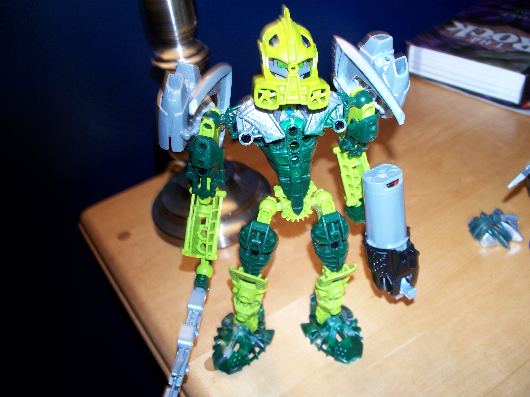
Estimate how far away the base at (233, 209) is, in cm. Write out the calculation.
Edge pixels: (159, 193), (271, 193)
True span ~ 10.4 cm
Span in pixels = 271 - 159 = 112 px
Focal length ~ 550 px
Depth = focal length * true span / span in pixels = 550 * 10.4 / 112 = 51.1 cm
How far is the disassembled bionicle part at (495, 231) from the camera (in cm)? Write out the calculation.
Edge pixels: (468, 228), (518, 228)
True span ~ 4.1 cm
Span in pixels = 518 - 468 = 50 px
Depth = focal length * true span / span in pixels = 550 * 4.1 / 50 = 45.1 cm
